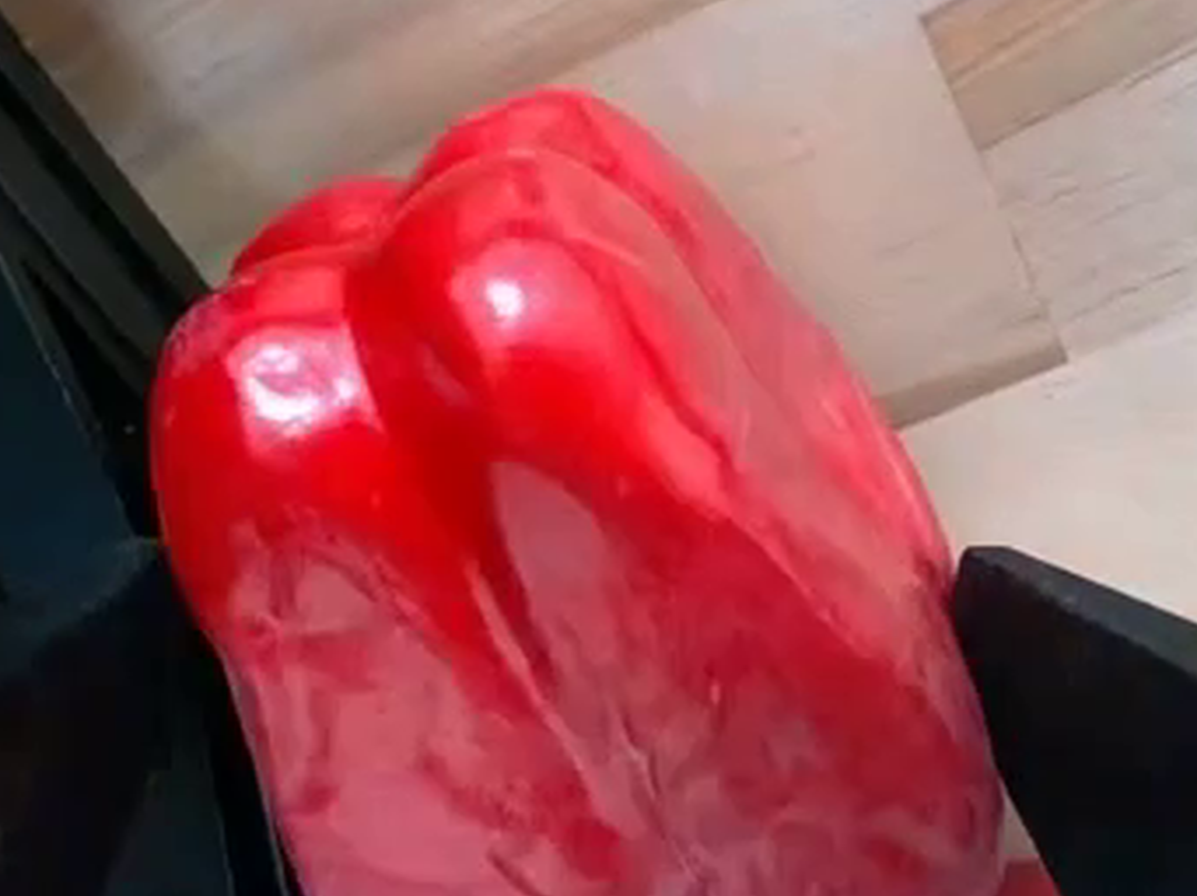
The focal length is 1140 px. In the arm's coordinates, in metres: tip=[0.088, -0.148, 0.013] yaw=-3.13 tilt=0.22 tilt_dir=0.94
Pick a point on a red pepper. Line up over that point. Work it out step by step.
Red pepper: at (568, 586)
Spot straight below the gripper: (591, 598)
Error right in the picture ≈ -0.001 m
Error up in the picture ≈ 0.017 m
Picture right, in the arm's axes = (cos(yaw), sin(yaw)) = (cos(-3.13), sin(-3.13)) = (-1.000, -0.012)
Picture up, in the arm's axes = (-sin(yaw), cos(yaw)) = (0.012, -1.000)
Move = error right * picture right + error up * picture up = -0.001 * (-1.000, -0.012) + 0.017 * (0.012, -1.000) = (0.001, -0.017) m
Goal = tip + move = (0.088, -0.148) + (0.001, -0.017) = (0.089, -0.165) m
Length of the move = sqrt(0.001^2 + (-0.017)^2) = 0.017 m
Lined up already (within 0.02 m)? 0.017 < 0.02, so yes
